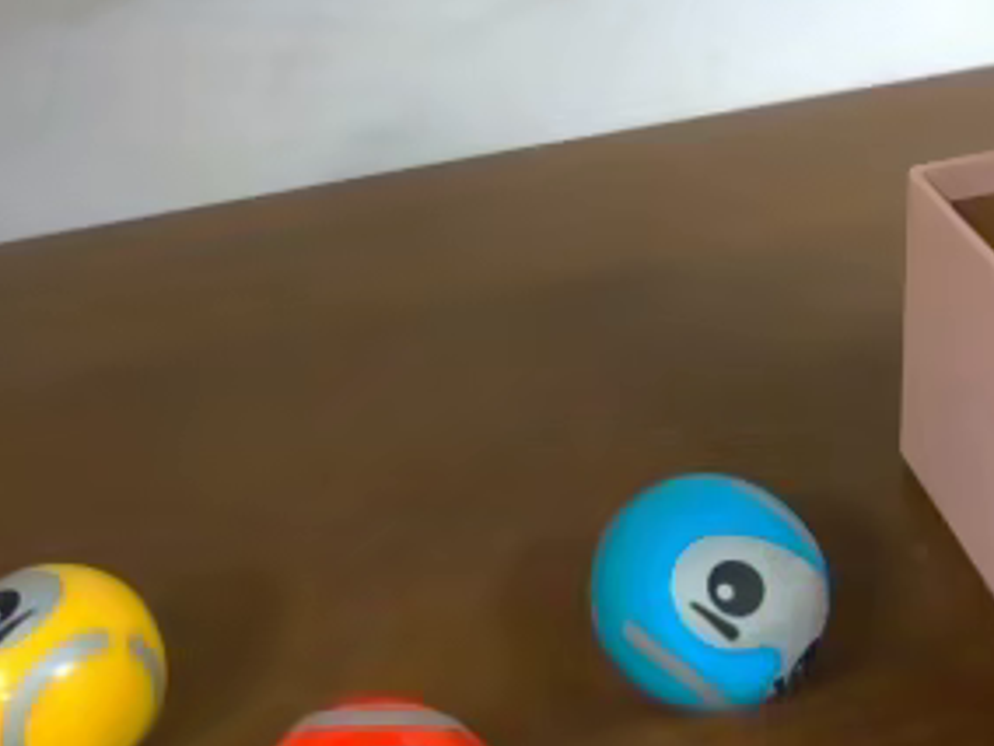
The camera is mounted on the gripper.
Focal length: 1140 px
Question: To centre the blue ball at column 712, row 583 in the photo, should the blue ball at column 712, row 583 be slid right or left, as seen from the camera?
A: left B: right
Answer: A

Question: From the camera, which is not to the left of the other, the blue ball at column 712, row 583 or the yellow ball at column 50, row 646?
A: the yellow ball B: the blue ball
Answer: B

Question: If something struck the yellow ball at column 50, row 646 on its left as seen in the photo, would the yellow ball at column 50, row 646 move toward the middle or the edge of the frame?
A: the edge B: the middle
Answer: B

